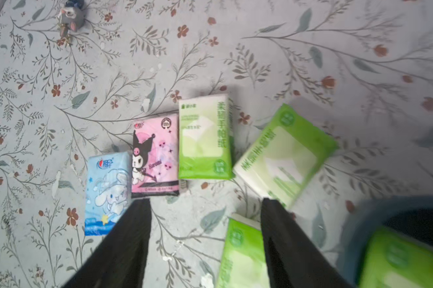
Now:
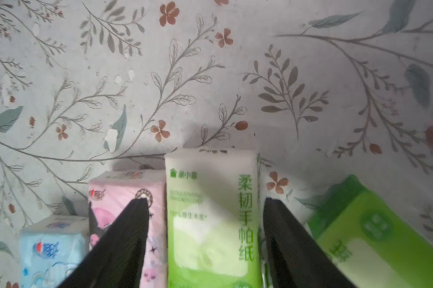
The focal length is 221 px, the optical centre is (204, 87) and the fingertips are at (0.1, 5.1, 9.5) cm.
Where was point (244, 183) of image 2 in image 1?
[220, 106]
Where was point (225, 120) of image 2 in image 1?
[214, 86]
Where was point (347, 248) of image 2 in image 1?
[273, 132]
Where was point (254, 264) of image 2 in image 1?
[226, 149]
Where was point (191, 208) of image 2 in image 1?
[192, 123]
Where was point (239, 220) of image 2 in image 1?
[218, 125]
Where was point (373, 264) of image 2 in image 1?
[285, 138]
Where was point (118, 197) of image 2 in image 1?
[151, 124]
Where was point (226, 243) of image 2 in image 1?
[211, 139]
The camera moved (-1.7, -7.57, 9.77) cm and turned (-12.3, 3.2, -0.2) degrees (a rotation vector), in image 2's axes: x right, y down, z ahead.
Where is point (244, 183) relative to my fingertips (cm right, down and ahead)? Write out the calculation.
Match in image 1: (220, 106)
Lens distortion: small
With the camera's turn undone = (220, 106) rotated by (12.3, -3.2, 0.2) degrees = (208, 58)
Shift in y = 58 - 183 = -125 px
Pixels from centre = 58 - 87 = -29 px
Depth = (focal length * move down - pixels from centre * move ahead) / shift = (221 * (-7.57) - (-29) * 9.77) / (-125) = (-1672.97 - (-283.33)) / (-125) = -1389.64 / (-125) = 11.1 cm
Right of the camera ≈ 2.0 cm
Down from the camera ≈ 4.5 cm
Offset = (right, down, depth) - fingertips = (2.0, 4.5, 11.1) - (0.1, 5.1, 9.5) = (1.9, -0.6, 1.6) cm
Between the fingers? no
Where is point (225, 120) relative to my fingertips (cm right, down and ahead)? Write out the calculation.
Match in image 1: (214, 86)
Lens distortion: small
With the camera's turn undone = (214, 86) rotated by (12.3, -3.2, 0.2) degrees = (202, 38)
Shift in y = 38 - 120 = -82 px
Pixels from centre = 38 - 87 = -49 px
Depth = (focal length * move down - pixels from centre * move ahead) / shift = (221 * (-7.57) - (-49) * 9.77) / (-82) = (-1672.97 - (-478.73)) / (-82) = -1194.24 / (-82) = 14.6 cm
Right of the camera ≈ 1.3 cm
Down from the camera ≈ 2.0 cm
Offset = (right, down, depth) - fingertips = (1.3, 2.0, 14.6) - (0.1, 5.1, 9.5) = (1.2, -3.1, 5.1) cm
Between the fingers? no
